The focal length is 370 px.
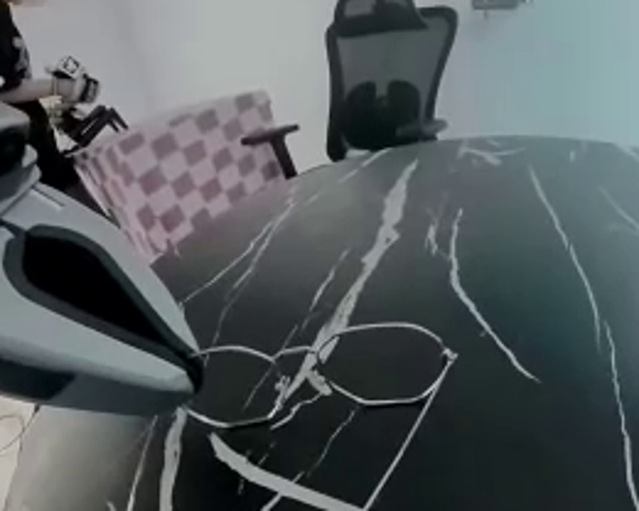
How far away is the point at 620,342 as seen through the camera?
0.152m

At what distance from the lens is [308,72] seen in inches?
71.54

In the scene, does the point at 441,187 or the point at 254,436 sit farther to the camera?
the point at 441,187

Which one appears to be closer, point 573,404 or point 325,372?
point 573,404

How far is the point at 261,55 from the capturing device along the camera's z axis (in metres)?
1.903

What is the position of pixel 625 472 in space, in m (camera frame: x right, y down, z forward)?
(0.120, 0.082, 0.096)

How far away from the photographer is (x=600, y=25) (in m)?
1.064

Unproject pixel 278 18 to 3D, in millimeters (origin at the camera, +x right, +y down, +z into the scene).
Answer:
(-233, -1153, 1769)

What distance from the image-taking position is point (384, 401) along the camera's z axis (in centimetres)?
16.4

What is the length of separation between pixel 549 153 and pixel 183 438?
508 mm

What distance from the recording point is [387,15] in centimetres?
128.0

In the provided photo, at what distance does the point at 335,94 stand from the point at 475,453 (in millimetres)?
1564

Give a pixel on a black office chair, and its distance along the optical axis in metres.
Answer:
(394, 60), 1.331 metres

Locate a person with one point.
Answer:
(3, 6)

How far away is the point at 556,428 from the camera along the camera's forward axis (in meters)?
0.125

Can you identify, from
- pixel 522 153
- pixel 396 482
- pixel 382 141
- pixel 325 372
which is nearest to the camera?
pixel 396 482

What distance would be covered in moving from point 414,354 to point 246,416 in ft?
0.306

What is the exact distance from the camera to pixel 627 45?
103.6 cm

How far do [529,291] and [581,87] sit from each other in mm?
1477
